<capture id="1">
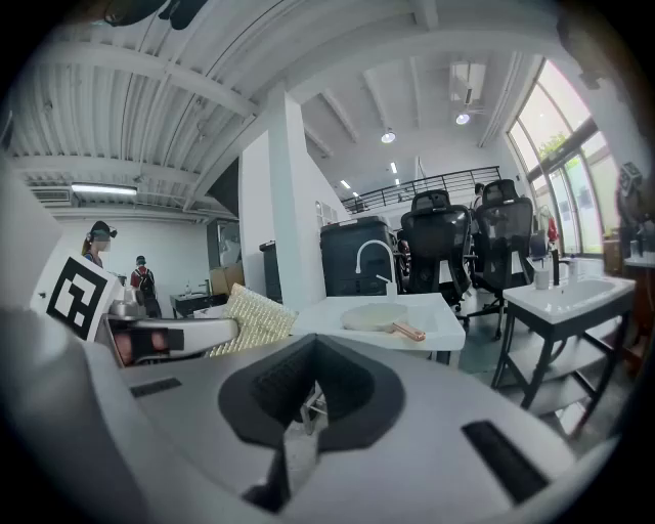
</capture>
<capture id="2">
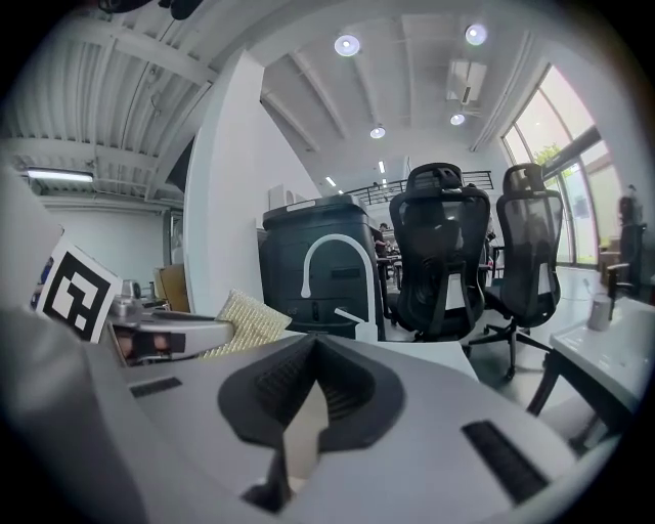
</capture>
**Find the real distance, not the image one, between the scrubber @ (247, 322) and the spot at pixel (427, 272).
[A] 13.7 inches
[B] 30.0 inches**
B

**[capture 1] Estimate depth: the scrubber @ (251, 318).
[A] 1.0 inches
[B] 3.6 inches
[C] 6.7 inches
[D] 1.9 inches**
C

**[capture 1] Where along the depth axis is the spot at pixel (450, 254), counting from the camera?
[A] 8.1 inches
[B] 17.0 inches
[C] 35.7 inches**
C

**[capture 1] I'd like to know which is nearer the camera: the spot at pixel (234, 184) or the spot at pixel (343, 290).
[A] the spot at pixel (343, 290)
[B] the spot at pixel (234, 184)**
A

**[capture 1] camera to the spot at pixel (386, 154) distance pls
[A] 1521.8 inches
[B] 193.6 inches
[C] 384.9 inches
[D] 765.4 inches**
B

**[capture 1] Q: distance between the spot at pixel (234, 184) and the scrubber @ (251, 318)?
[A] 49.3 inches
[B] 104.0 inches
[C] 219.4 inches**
B

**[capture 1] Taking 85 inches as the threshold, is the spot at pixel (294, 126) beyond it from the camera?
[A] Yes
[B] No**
B

